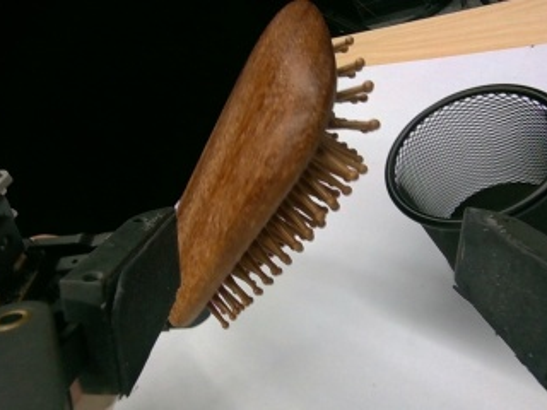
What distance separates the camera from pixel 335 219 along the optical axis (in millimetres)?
354

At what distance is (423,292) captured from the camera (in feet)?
0.865

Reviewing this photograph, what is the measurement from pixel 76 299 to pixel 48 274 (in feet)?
0.593

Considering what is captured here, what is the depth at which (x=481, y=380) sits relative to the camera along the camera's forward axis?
21.4cm

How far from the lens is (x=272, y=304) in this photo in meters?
0.348

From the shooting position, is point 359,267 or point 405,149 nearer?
point 405,149

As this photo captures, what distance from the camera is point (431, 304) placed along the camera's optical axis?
255mm

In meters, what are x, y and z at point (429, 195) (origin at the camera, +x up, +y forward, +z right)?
(0.006, 0.243, 0.104)

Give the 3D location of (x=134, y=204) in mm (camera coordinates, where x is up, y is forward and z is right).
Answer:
(3, 1327, -491)

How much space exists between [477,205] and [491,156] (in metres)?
0.041

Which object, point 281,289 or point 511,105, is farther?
point 281,289

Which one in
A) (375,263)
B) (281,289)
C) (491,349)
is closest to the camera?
(491,349)

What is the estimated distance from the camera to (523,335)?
0.241 feet

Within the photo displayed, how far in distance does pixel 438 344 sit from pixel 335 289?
0.094 meters

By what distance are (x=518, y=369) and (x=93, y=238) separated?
262 mm

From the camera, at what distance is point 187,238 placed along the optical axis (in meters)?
0.150

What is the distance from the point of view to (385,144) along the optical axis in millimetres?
366
